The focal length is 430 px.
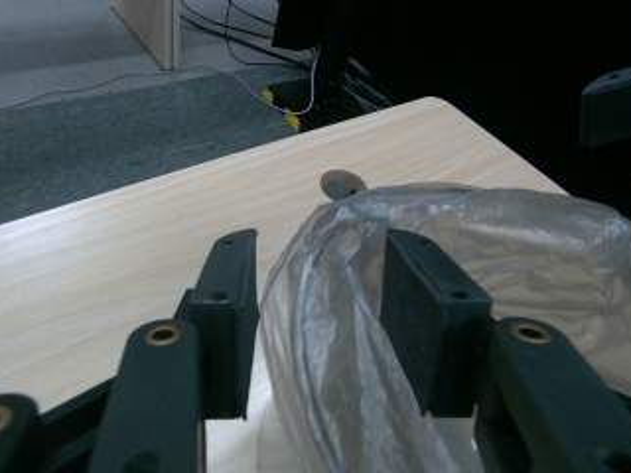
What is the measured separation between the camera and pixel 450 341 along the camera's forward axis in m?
0.08

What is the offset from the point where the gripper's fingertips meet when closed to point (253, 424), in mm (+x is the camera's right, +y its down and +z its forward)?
(-42, 111, 151)

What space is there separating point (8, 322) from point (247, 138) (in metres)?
1.23

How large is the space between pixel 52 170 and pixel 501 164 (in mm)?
1144

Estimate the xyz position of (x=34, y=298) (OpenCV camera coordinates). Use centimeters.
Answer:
(-19.1, 4.2, 27.7)

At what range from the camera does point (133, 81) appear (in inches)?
58.46

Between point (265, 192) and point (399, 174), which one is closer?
point (265, 192)

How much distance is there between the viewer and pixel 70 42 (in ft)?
5.05

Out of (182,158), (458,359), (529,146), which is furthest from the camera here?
(182,158)

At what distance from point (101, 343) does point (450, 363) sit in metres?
0.26

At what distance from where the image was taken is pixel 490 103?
1.17 metres

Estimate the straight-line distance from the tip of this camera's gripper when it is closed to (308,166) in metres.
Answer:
0.33

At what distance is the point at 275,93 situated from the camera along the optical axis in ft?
5.22

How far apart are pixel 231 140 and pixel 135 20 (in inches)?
27.85

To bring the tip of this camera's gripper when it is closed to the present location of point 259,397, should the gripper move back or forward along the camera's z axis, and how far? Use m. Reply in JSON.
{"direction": "forward", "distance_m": 0.162}

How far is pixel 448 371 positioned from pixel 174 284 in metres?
0.27

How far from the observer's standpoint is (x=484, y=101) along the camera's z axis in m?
1.18

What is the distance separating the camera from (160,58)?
1.56 meters

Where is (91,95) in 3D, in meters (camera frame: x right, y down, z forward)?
(-0.753, -0.476, 1.384)

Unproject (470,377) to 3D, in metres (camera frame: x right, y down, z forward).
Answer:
(0.028, 0.025, 0.078)

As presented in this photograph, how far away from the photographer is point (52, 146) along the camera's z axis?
1.19 meters

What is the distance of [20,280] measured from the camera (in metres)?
0.28

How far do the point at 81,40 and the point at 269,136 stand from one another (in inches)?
33.44

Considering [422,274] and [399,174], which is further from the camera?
[399,174]

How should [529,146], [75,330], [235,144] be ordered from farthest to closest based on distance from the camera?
[235,144] > [529,146] > [75,330]

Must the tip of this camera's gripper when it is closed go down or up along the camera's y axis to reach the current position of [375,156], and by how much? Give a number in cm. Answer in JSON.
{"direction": "up", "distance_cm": 9.4}

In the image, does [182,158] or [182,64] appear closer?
[182,158]
